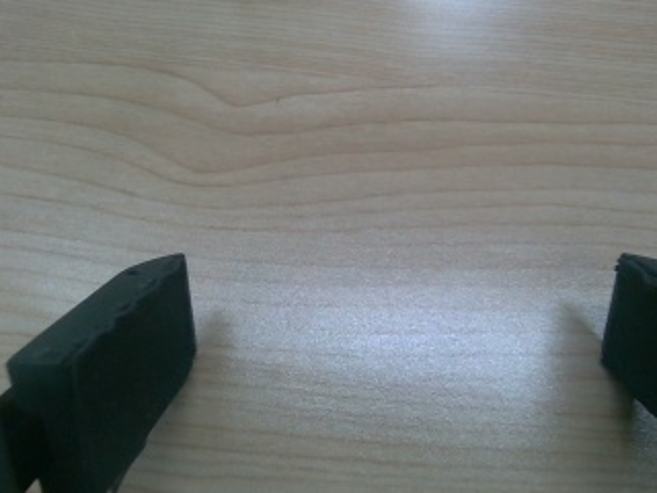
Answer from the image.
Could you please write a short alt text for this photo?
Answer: Two dark gripper fingers are held apart over a bare, light wood-grain surface.
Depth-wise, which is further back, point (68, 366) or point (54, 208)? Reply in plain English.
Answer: I'd go with point (54, 208).
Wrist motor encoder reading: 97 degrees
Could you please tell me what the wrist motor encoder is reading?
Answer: The wrist motor encoder is reading 97 degrees.
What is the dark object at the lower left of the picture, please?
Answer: A gripper finger
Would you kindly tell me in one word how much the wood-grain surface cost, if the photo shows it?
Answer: Unknown
